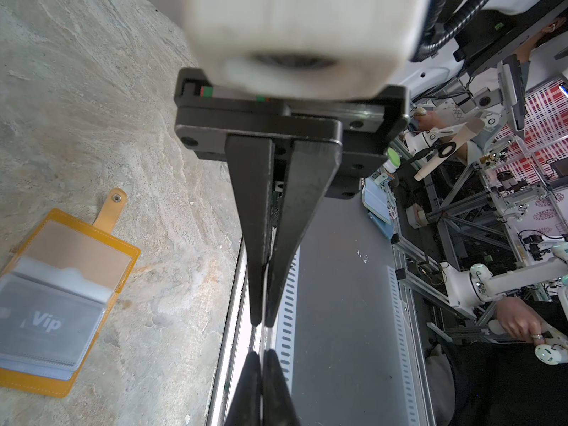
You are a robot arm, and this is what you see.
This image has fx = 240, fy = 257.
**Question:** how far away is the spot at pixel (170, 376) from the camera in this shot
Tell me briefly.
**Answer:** Approximately 272 millimeters.

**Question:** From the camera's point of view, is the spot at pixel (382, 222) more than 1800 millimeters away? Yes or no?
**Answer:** no

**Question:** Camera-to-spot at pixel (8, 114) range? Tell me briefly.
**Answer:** 265 millimeters.

